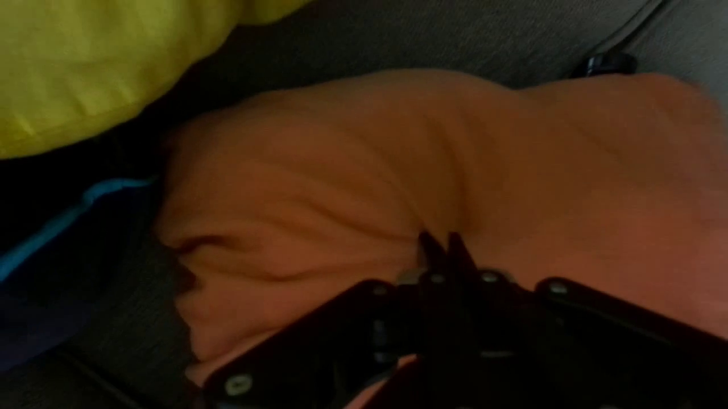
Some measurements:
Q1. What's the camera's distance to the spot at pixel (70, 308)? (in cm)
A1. 20.1

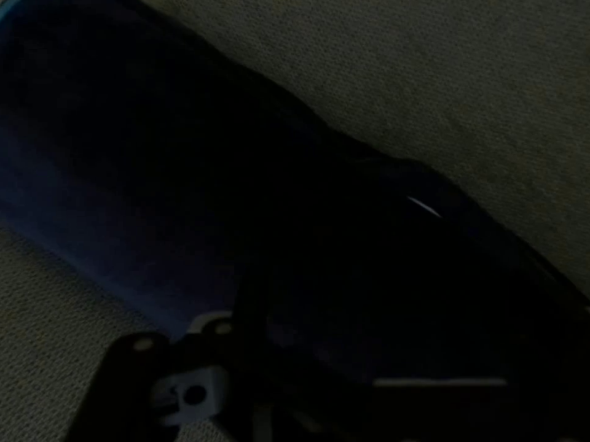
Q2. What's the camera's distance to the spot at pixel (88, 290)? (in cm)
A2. 27.4

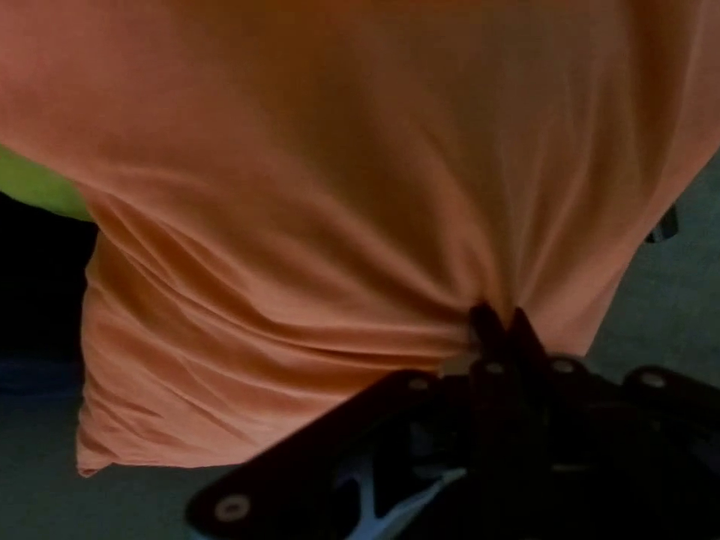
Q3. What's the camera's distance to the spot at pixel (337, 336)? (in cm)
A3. 16.7

